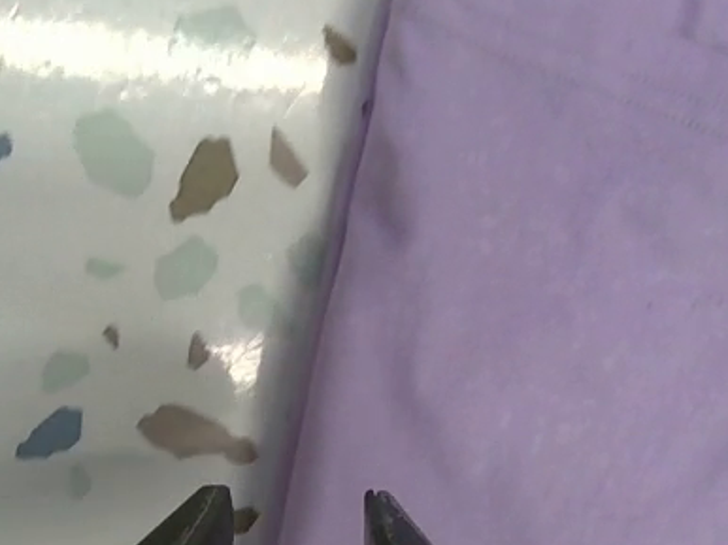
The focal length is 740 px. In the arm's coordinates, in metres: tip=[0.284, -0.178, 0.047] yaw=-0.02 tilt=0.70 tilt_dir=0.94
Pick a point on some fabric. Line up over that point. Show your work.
Fabric: at (640, 191)
Going straight down, the gripper lands at: (232, 439)
Gap right in the image ≈ 0.131 m
Gap up in the image ≈ 0.059 m
Image right, in the arm's axes = (cos(yaw), sin(yaw)) = (cos(-0.02), sin(-0.02)) = (1.000, -0.020)
Image up, in the arm's axes = (-sin(yaw), cos(yaw)) = (0.020, 1.000)
Move = gap right × image right + gap up × image up = 0.131 × (1.000, -0.020) + 0.059 × (0.020, 1.000) = (0.132, 0.056) m
Goal = tip + move = (0.284, -0.178) + (0.132, 0.056) = (0.416, -0.122) m
Length of the move = √(0.132² + 0.056²) = 0.143 m
Lined up before moving (within 0.02 m)? 0.143 ≥ 0.02, so no
